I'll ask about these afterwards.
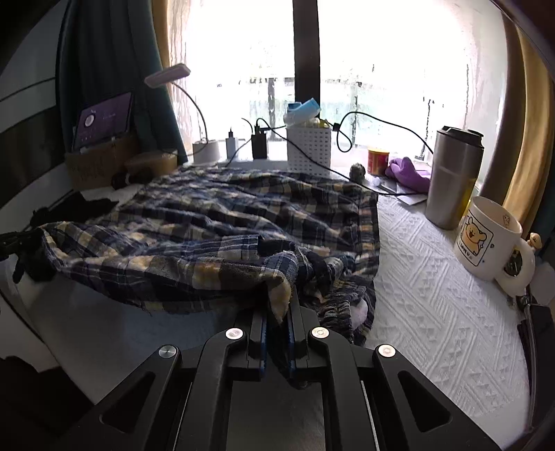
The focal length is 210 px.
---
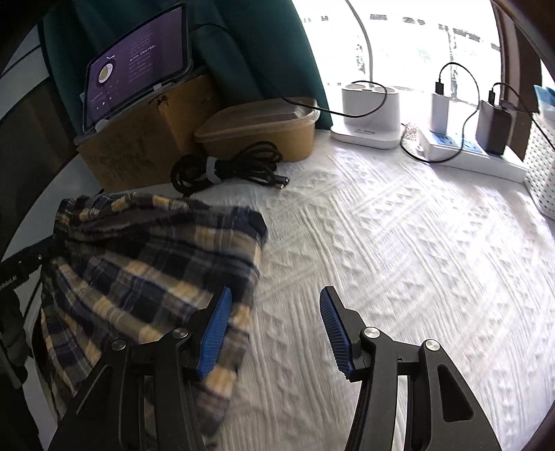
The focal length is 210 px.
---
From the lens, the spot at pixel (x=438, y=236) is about 13.5 cm away.
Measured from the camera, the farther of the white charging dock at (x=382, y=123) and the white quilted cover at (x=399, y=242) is the white charging dock.
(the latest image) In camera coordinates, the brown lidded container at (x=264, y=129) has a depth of 21.0 cm.
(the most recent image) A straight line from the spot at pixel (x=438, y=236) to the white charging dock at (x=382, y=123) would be 17.9 cm long.
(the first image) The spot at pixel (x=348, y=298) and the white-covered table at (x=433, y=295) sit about 13.1 cm from each other.
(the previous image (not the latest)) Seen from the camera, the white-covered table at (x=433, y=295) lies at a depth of 18.2 cm.
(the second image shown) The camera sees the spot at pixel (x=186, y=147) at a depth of 25.5 cm.
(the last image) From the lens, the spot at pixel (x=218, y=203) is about 21.9 cm away.
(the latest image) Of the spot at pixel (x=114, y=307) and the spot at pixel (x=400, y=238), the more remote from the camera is the spot at pixel (x=400, y=238).
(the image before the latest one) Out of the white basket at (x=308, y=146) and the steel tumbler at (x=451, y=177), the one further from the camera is the white basket.
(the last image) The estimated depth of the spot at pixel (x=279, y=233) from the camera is 17.3 cm.
